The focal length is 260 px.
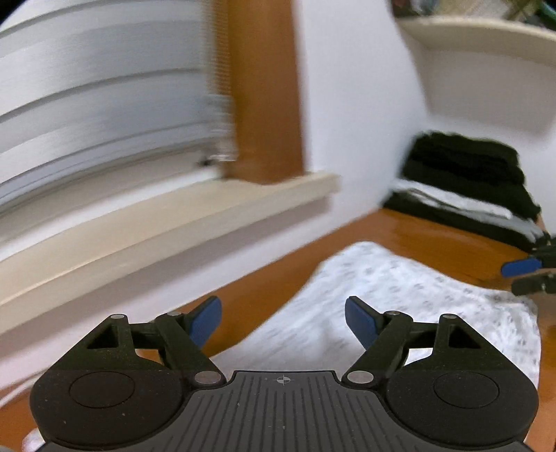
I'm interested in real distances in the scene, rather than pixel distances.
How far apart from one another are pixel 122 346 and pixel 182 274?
22.4 centimetres

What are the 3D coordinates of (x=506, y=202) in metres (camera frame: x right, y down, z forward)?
(0.442, -0.070, 0.373)

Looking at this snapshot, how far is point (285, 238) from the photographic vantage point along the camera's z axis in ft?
1.229

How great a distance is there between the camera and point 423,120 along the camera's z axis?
61.0 cm

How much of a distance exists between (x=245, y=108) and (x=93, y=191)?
0.697 ft

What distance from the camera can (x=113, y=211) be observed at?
0.284m

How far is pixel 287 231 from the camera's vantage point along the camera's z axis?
373mm

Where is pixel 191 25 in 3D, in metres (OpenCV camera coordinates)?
(-0.121, -0.278, 0.241)

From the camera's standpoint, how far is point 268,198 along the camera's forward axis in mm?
283

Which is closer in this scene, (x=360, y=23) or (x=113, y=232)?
(x=113, y=232)

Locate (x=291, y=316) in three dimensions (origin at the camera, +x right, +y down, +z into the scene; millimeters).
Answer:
(7, 73, 238)

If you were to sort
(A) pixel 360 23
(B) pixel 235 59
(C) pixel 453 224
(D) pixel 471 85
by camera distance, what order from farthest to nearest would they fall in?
(D) pixel 471 85 → (C) pixel 453 224 → (A) pixel 360 23 → (B) pixel 235 59

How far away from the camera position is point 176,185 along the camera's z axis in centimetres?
34.0

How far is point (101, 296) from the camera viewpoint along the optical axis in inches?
8.53

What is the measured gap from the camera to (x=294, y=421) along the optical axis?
0.043 metres

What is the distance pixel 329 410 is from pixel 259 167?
28.6cm

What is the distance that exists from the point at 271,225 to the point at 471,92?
70.7cm

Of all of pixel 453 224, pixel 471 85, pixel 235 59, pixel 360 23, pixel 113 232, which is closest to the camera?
pixel 113 232

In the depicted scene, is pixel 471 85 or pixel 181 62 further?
pixel 471 85

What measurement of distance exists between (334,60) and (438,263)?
0.349 metres

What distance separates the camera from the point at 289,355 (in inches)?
7.90

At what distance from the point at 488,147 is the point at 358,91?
30.1 centimetres

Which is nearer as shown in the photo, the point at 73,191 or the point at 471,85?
the point at 73,191
